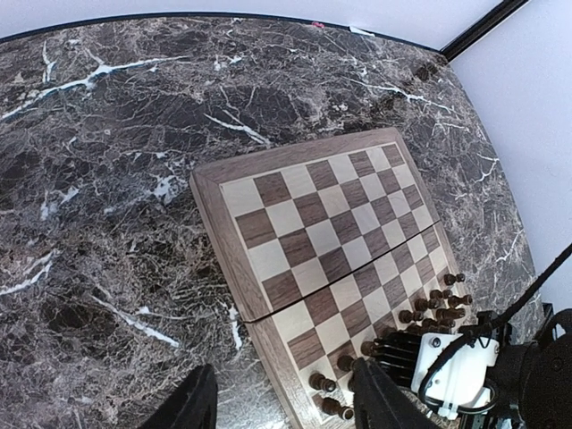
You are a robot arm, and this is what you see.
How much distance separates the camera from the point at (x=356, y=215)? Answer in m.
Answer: 0.318
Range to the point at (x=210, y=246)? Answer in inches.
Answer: 10.8
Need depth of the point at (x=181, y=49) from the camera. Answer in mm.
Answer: 322
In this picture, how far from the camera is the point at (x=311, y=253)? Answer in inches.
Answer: 11.2
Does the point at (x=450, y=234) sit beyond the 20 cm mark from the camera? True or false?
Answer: True.
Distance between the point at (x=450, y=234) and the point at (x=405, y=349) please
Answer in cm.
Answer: 32.5
